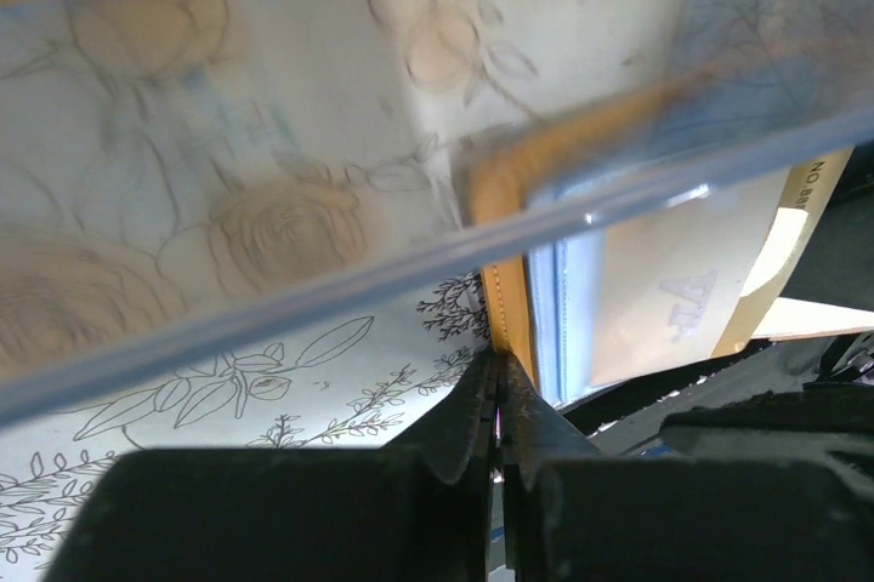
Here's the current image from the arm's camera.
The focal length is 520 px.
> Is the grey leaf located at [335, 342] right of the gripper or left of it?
left
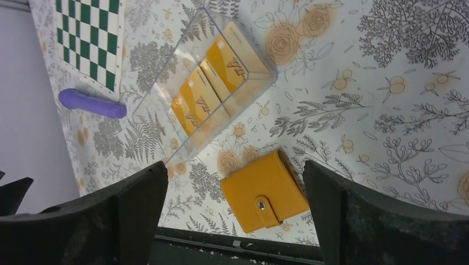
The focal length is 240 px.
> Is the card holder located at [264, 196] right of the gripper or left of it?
right
